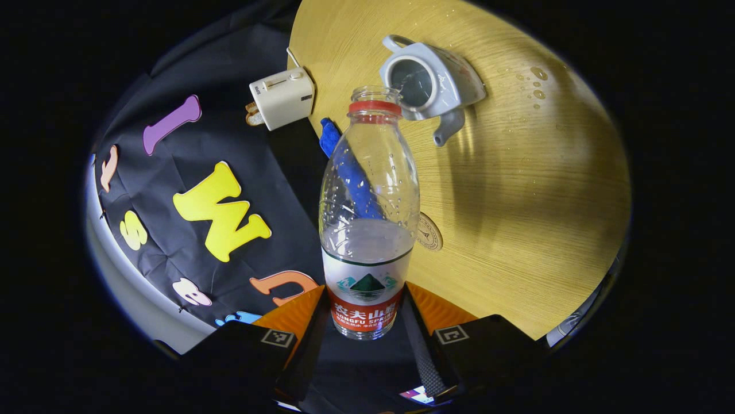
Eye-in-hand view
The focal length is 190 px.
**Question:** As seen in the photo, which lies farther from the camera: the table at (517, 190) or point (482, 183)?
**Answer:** point (482, 183)

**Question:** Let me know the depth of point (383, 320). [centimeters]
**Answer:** approximately 12.1 centimeters

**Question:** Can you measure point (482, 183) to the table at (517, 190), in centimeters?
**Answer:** approximately 4.4 centimeters

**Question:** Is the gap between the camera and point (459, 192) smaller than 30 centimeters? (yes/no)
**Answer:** yes

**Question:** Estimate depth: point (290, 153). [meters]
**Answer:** approximately 0.569 meters

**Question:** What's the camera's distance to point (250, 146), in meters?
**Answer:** approximately 0.508 meters

